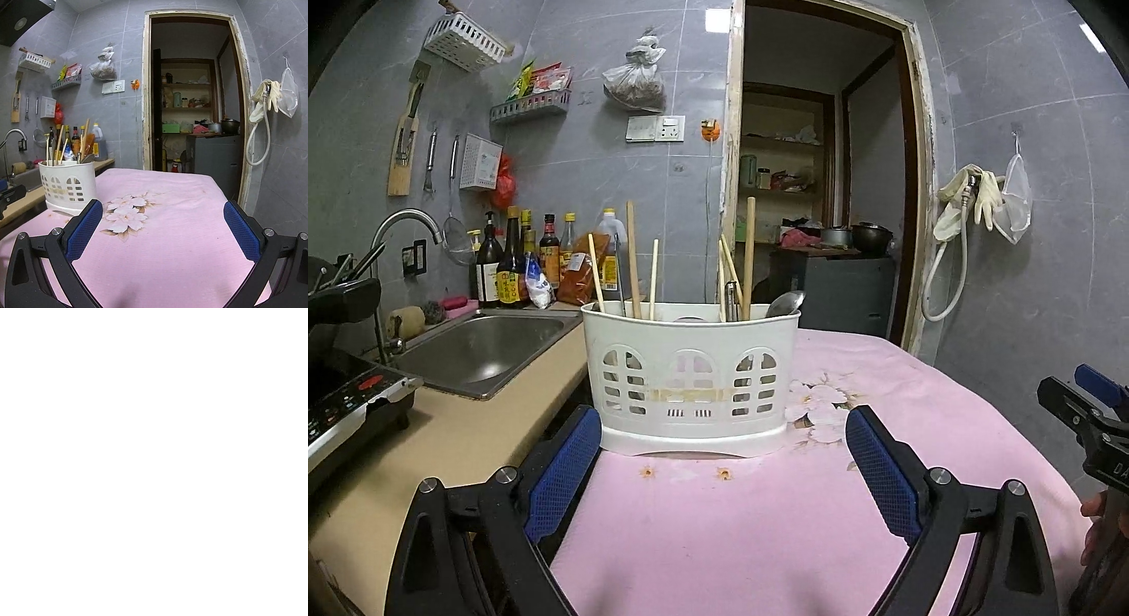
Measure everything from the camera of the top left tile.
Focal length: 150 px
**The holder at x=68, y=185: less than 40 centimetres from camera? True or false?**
true

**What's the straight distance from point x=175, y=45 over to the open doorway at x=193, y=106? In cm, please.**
From point x=175, y=45 to the open doorway at x=193, y=106 it is 109.8 centimetres.

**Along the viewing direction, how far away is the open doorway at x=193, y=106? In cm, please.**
In camera coordinates, the open doorway at x=193, y=106 has a depth of 206.1 centimetres.

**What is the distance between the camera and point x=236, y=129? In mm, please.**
Seen from the camera, point x=236, y=129 lies at a depth of 1218 millimetres.

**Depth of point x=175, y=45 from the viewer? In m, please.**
From where the picture was taken, point x=175, y=45 is about 1.845 metres away.

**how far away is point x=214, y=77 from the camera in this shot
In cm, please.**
Point x=214, y=77 has a depth from the camera of 184.7 centimetres.

